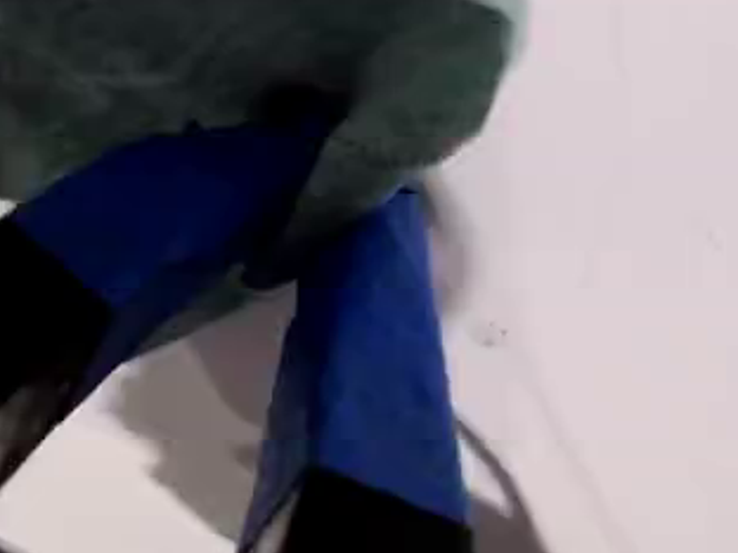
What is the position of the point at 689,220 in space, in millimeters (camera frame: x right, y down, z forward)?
(50, -9, 185)

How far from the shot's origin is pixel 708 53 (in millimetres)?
160

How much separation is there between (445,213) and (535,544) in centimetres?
11.0

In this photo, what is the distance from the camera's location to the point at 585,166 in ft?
0.588

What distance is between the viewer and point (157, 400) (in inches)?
10.06

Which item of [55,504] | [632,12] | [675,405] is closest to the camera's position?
[632,12]

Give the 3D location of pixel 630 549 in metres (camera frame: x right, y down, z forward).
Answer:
(0.058, 0.061, 0.267)

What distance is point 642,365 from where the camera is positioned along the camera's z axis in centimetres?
21.5

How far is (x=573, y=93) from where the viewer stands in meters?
0.169

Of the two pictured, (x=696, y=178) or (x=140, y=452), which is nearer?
(x=696, y=178)

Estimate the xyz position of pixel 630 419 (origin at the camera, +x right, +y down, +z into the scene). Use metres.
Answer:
(0.050, 0.028, 0.229)

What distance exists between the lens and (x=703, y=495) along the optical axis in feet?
0.804

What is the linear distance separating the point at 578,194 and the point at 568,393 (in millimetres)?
55

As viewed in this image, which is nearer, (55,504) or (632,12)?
(632,12)

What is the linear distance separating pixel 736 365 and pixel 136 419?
130 mm

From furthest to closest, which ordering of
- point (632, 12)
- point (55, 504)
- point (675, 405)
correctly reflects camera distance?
point (55, 504)
point (675, 405)
point (632, 12)

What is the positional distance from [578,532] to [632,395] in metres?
0.056

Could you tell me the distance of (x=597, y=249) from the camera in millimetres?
193

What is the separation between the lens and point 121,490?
0.960 ft

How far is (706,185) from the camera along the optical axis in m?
0.178
